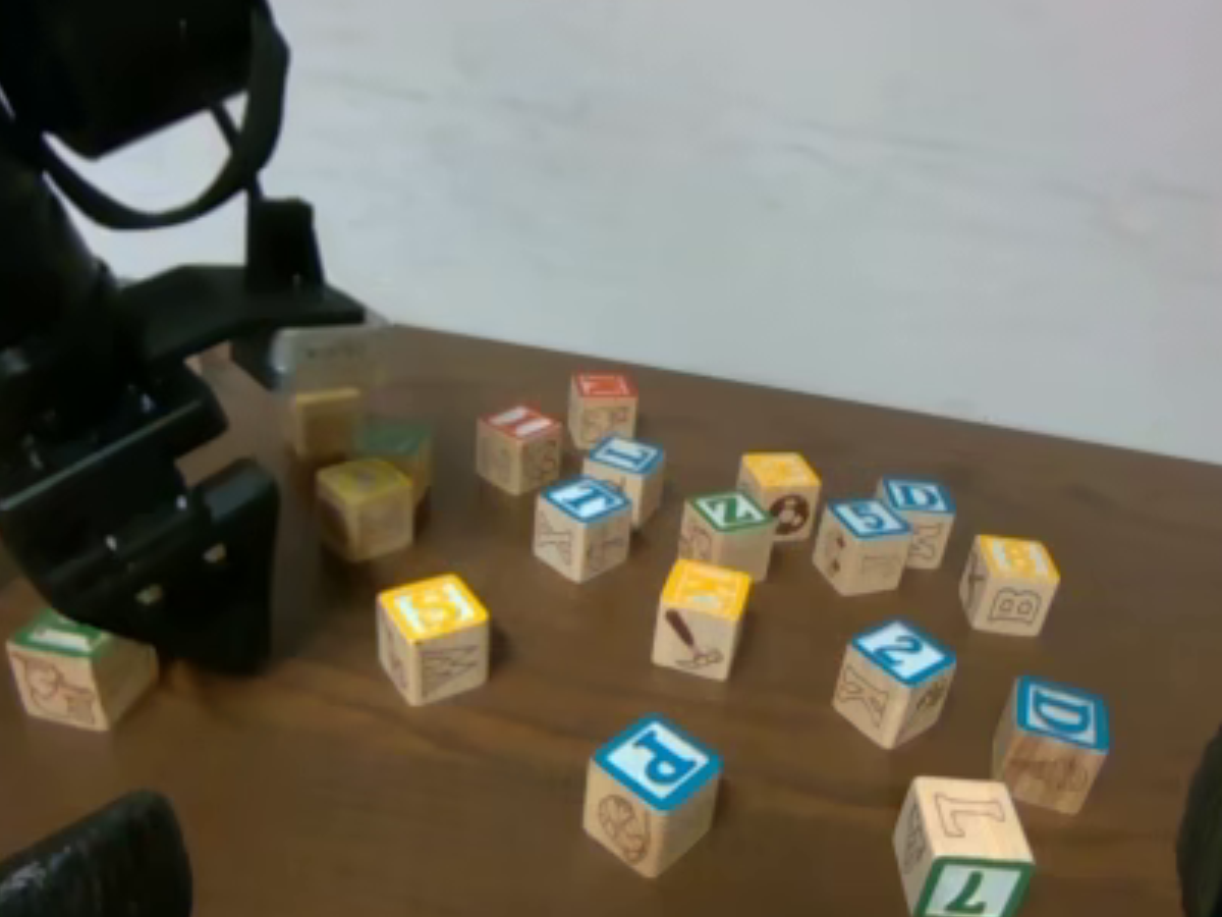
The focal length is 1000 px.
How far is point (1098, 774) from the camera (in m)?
0.333
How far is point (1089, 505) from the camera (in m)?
0.547
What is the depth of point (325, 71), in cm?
56.7
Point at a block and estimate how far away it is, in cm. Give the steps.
Position in the image: (658, 768)
Opposite edges: (601, 842), (701, 742)
Span in pixels = √((701 - 601)² + (842 - 742)²) = 141 px
True span ≈ 4.3 cm
Depth = focal length × true span / span in pixels = 1000 × 4.3 / 141 = 30.5 cm
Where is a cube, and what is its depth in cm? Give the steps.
Position in the image: (432, 618)
Opposite edges: (433, 579), (433, 701)
Span in pixels = 701 - 579 = 122 px
True span ≈ 4.3 cm
Depth = focal length × true span / span in pixels = 1000 × 4.3 / 122 = 35.2 cm
